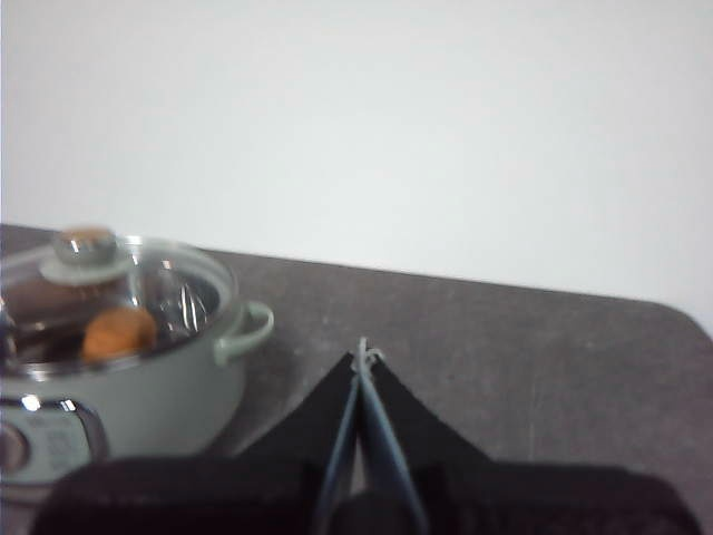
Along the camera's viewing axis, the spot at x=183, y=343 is 379 millimeters out.
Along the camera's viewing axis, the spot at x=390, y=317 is 706 millimeters out.
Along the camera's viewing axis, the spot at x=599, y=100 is 693 millimeters out.
